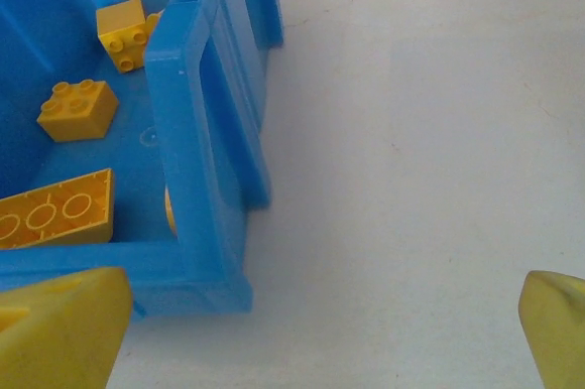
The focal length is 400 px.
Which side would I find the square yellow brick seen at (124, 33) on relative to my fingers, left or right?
I'm going with left.
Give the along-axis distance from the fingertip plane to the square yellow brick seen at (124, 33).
0.198 meters forward.
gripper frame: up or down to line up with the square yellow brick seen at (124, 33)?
Move the gripper up.
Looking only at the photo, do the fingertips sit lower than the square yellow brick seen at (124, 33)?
Yes.
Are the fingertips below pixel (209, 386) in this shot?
No.
